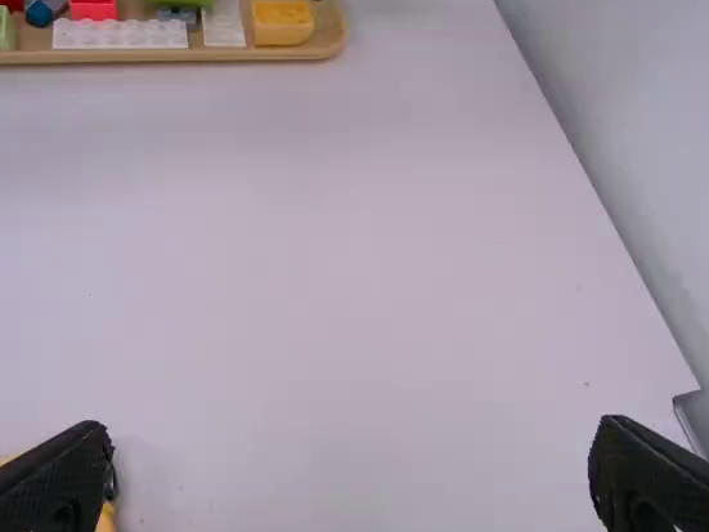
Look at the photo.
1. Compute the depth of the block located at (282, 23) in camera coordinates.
410 mm.
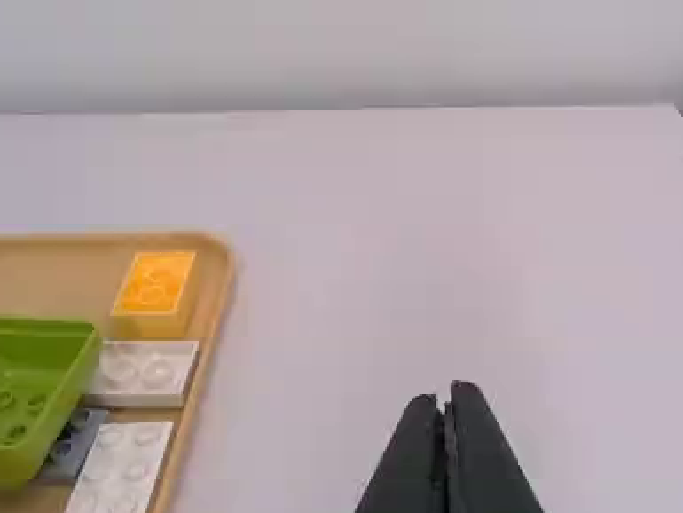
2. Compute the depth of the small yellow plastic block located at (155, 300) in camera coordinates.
345 mm.
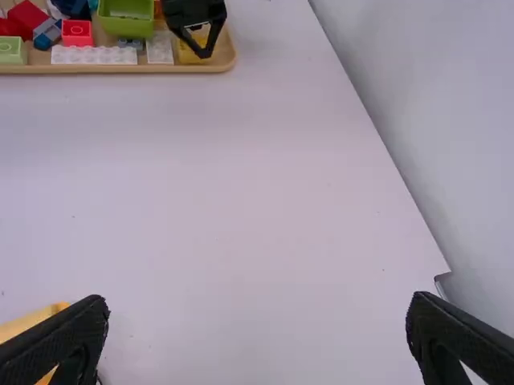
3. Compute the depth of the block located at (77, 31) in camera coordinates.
386 mm.
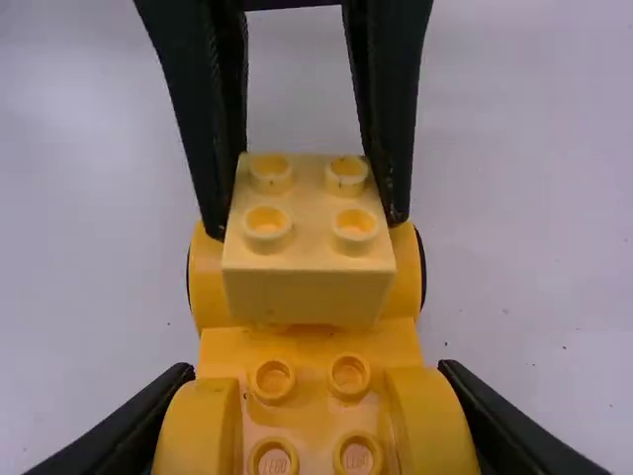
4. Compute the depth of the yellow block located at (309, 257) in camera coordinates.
74 mm.
